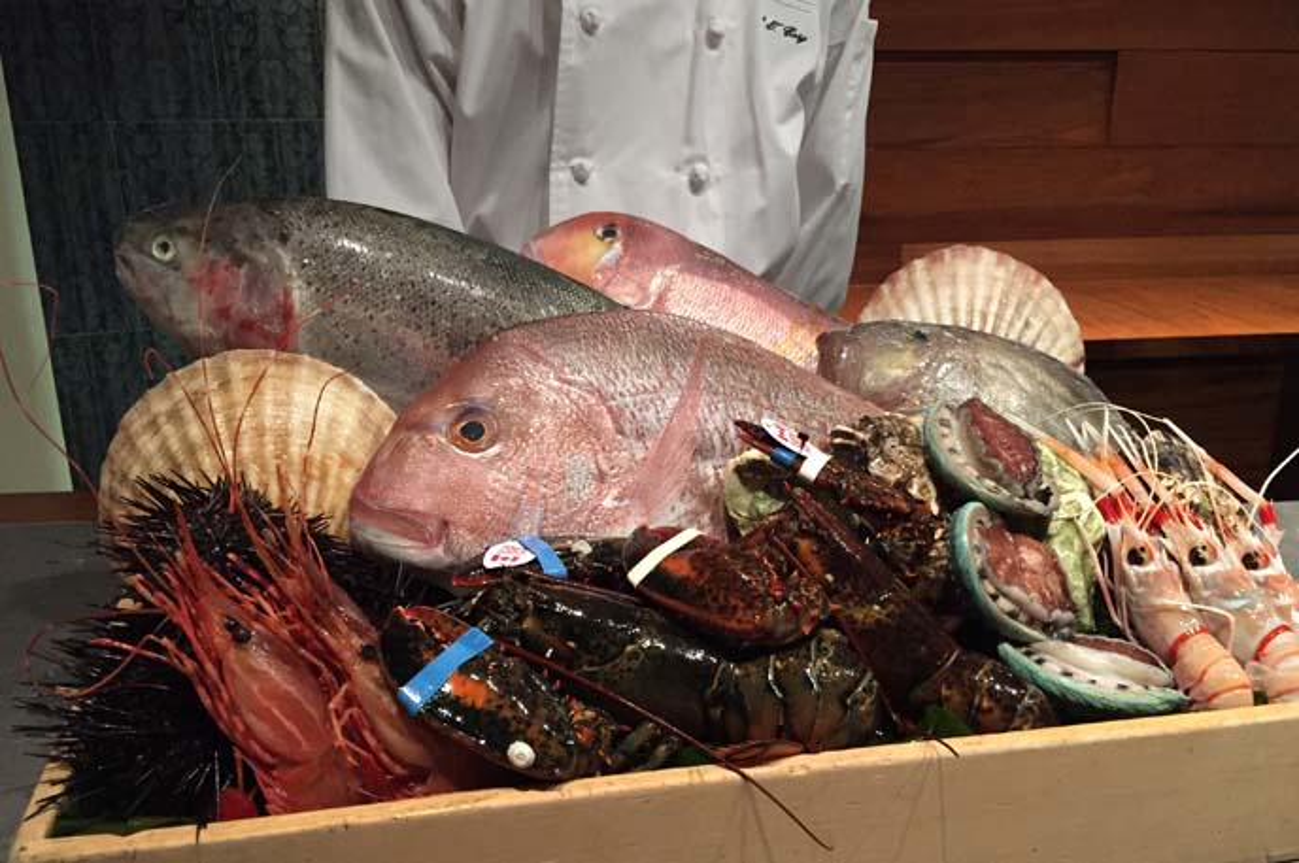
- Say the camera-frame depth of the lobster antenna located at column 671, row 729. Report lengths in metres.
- 0.722 meters
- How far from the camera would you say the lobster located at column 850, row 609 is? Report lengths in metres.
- 0.764 meters
